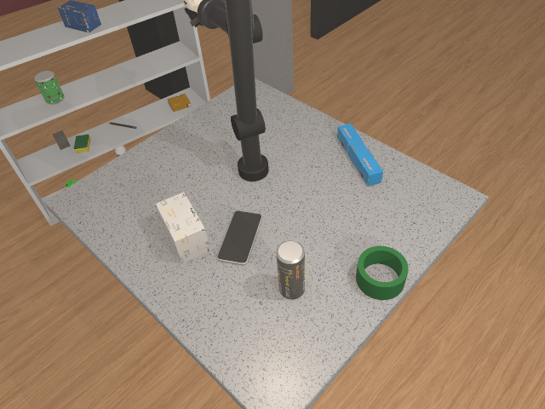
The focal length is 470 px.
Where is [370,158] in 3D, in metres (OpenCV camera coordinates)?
(0.243, -0.115, 1.154)

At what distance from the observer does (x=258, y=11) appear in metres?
2.41

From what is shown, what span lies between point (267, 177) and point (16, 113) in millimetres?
1208

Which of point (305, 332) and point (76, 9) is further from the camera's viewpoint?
point (76, 9)

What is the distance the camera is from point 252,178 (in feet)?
3.83

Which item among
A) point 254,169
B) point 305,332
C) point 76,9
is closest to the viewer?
point 305,332

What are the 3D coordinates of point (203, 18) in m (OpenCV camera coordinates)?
(-0.166, -0.444, 1.114)

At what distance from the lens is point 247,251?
1.02 metres

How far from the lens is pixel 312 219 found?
42.75 inches

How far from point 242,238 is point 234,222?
0.05 m

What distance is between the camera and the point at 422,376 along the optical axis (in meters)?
1.55

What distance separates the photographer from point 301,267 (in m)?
0.87

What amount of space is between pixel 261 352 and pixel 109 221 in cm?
50.3

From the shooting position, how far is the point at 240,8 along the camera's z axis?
2.735ft

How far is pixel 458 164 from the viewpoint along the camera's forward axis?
7.244 ft

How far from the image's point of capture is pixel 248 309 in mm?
938

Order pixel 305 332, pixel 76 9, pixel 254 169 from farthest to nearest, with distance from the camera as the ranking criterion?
pixel 76 9, pixel 254 169, pixel 305 332

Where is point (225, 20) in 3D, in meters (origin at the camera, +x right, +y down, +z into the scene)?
(-0.107, -0.419, 1.062)

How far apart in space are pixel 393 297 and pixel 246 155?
476 mm

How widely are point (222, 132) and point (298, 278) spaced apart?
580 mm

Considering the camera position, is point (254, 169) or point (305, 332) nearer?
point (305, 332)

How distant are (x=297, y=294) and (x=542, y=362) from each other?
3.668 feet
